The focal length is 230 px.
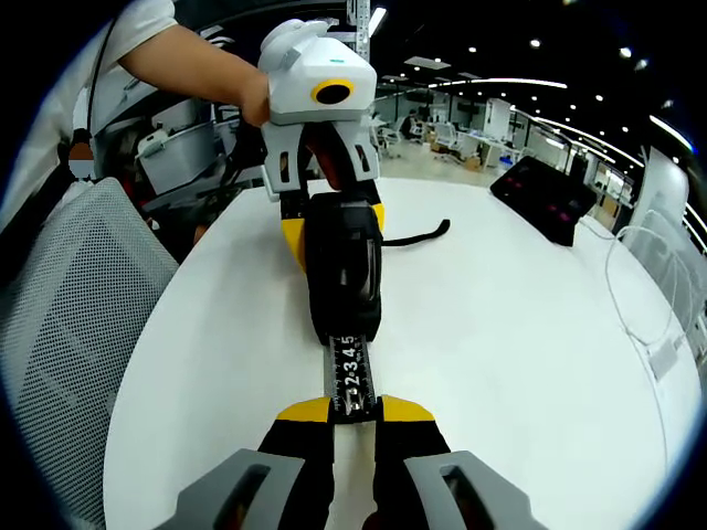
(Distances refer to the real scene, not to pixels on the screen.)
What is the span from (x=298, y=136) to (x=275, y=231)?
15.2cm

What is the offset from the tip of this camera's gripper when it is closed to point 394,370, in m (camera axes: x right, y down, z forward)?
(0.020, -0.002, 0.019)

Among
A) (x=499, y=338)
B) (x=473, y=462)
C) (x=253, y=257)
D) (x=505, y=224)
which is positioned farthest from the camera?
(x=505, y=224)

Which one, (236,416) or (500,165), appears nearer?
(236,416)

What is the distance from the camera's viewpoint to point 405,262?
9.12 inches

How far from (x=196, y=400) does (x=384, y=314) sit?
0.157 m

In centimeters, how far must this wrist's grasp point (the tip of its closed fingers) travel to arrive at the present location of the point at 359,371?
1.0

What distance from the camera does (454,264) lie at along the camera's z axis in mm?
230

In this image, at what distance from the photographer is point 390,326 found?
0.173 meters

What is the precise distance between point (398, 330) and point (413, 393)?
51 millimetres

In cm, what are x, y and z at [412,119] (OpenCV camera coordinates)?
(121.5, -354.4, 419.3)

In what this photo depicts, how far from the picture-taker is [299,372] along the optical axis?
0.141m

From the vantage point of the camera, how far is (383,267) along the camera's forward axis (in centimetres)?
22.7

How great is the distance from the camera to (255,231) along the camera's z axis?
0.960 ft

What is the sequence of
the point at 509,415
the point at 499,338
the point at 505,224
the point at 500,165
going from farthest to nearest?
1. the point at 500,165
2. the point at 505,224
3. the point at 499,338
4. the point at 509,415

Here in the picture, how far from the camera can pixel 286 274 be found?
0.222 metres

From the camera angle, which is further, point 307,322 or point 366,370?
point 307,322

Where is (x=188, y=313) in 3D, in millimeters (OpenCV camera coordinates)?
(-159, 31, 176)

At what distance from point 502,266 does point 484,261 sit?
0.023 metres

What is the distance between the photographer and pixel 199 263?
23.7 centimetres

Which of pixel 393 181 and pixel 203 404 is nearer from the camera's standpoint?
pixel 203 404

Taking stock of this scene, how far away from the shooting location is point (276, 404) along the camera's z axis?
0.123 metres

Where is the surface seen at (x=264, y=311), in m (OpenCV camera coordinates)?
(-0.077, 0.027, 0.181)

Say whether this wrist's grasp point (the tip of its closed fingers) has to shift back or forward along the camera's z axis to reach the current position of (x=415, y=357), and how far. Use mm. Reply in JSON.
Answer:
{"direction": "forward", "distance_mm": 27}

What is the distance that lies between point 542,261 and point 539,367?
17.8 cm

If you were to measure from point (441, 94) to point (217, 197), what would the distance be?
18.466 feet

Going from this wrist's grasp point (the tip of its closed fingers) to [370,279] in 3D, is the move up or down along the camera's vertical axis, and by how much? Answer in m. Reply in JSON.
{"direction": "up", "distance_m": 0.062}
